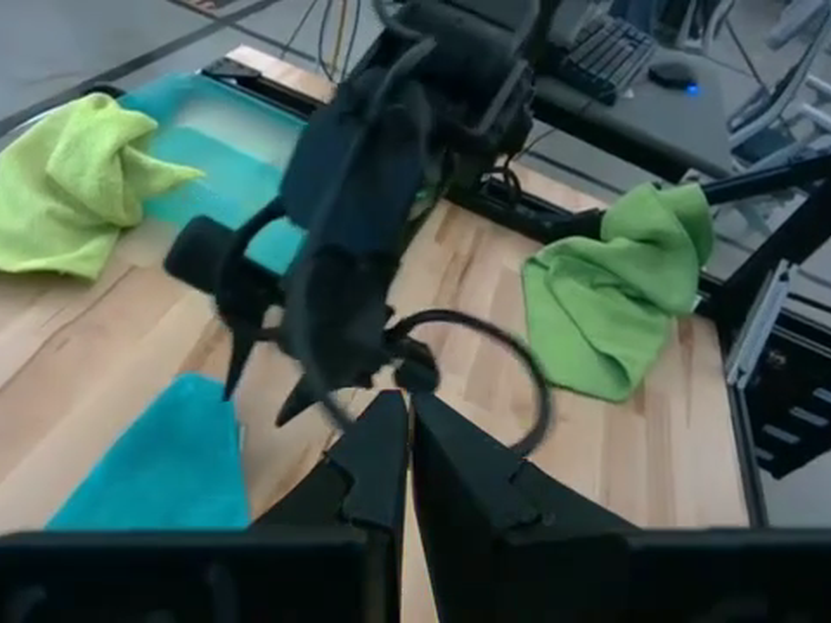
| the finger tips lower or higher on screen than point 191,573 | Higher. |
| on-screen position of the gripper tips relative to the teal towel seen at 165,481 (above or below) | Above. |
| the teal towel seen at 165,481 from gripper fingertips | 0.305 metres. |
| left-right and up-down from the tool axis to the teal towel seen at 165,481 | 0.137 metres to the left, 0.172 metres down. |
